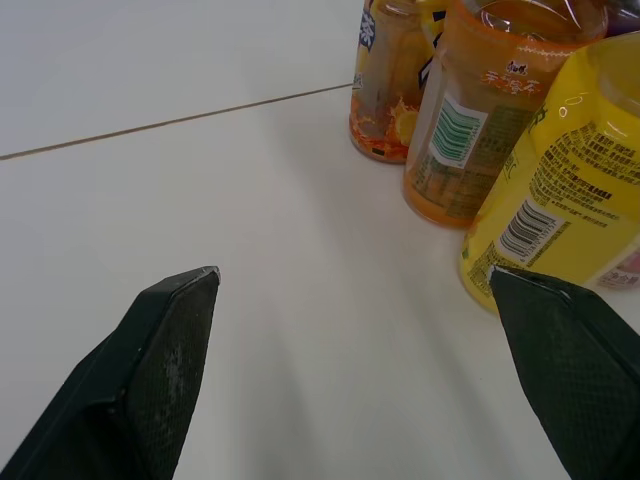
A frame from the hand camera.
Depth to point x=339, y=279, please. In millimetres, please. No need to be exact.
It's roughly 209 millimetres from the lens.
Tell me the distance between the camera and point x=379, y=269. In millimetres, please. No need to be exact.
About 214 millimetres from the camera.
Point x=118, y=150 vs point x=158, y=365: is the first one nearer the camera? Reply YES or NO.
NO.
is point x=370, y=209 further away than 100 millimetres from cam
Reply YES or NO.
YES.
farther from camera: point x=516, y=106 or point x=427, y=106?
I think point x=427, y=106.
